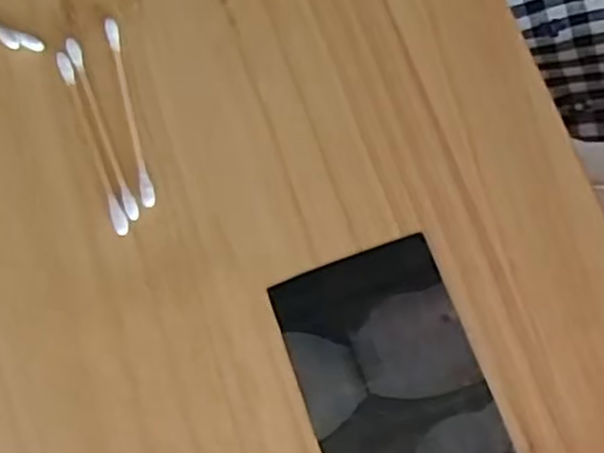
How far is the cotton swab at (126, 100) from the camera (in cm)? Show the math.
Endpoints: (108, 17), (150, 208)
Actual span: about 7.2 cm
Span in pixels = sqrt((150 - 108)^2 + (208 - 17)^2) = 196 px
Focal length: about 740 px
Distance from the camera = focal length * actual span / span in pixels = 740 * 7.2 / 196 = 27.2 cm
